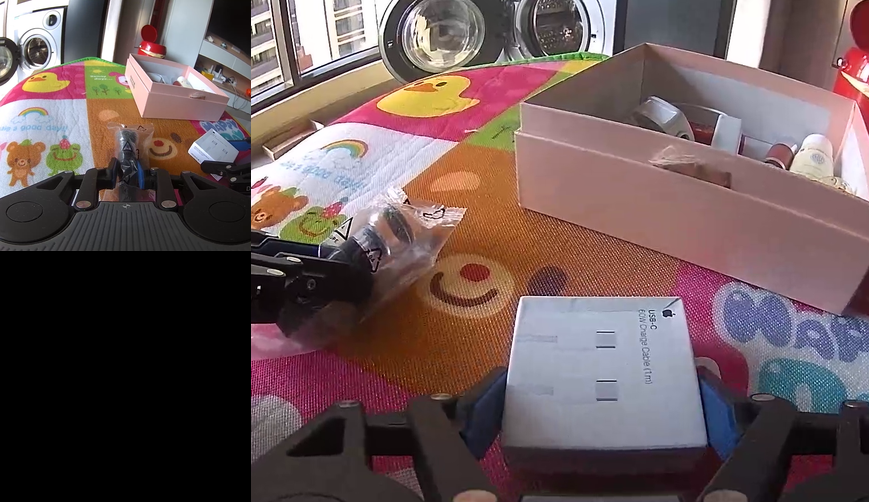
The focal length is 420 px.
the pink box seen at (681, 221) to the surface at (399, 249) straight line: 5.5 in
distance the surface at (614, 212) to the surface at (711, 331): 3.2 in
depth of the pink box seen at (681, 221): 8.2 in
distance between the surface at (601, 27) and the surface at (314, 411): 55.1 in
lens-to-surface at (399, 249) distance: 7.8 in
